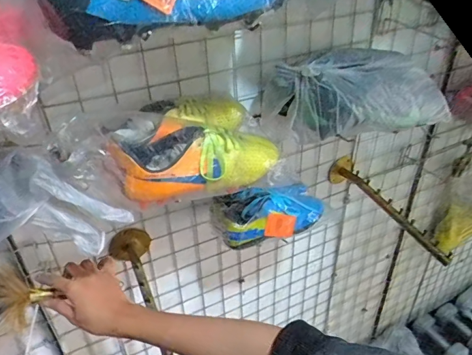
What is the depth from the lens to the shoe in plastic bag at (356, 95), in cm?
63.7
